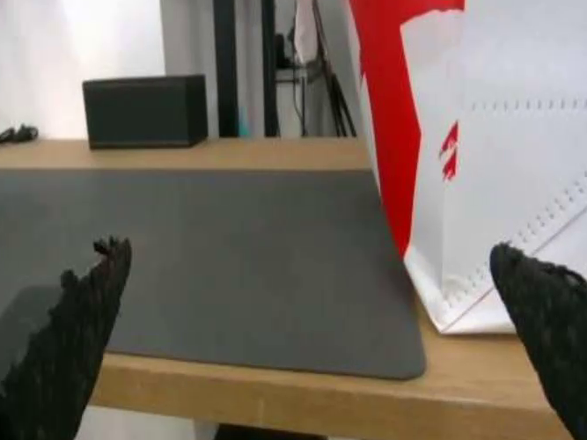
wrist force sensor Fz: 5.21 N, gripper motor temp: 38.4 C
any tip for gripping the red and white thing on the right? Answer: Pinch an edge gently, don't crush it.
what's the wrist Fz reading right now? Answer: The wrist Fz reading is 5.21 N.
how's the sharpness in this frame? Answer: It's a bit soft and low-res, with the background looking blurry.
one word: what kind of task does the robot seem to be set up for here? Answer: Manipulation
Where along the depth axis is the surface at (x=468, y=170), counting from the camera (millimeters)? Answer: 223 mm
